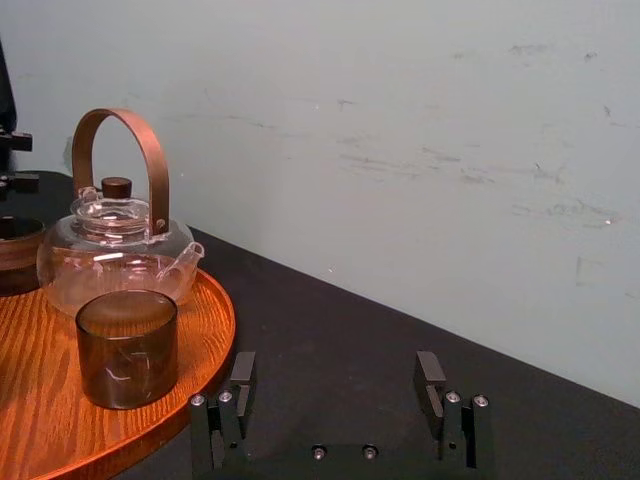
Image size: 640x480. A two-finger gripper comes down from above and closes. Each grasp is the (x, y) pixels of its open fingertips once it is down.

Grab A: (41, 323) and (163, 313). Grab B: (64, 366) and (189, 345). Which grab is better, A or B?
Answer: B

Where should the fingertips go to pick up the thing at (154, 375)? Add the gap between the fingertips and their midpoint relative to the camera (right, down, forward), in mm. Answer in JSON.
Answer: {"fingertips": [[59, 356], [192, 339]], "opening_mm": 87, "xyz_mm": [-140, 74, 285]}

